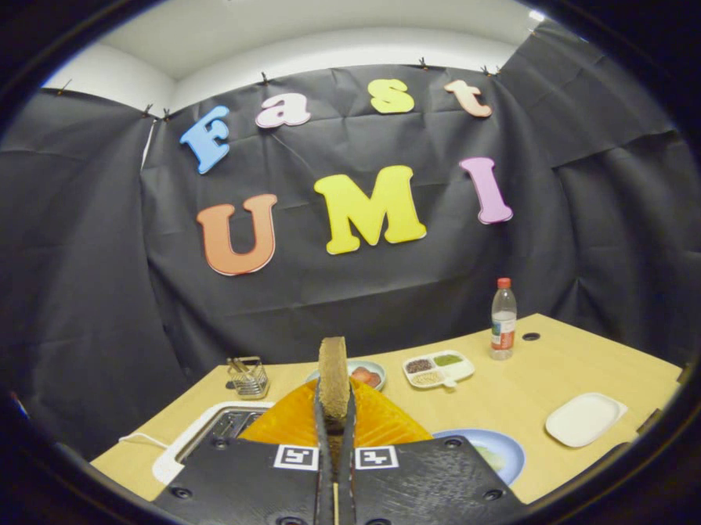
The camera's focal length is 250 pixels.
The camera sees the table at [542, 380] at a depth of 36.3cm.
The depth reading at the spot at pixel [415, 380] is 51.7cm.
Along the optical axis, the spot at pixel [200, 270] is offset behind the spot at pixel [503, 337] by 32.6cm.
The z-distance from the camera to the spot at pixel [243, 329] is 84.3cm.
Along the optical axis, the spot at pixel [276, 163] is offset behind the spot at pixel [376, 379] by 32.3cm.
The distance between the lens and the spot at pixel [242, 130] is 85.4cm.
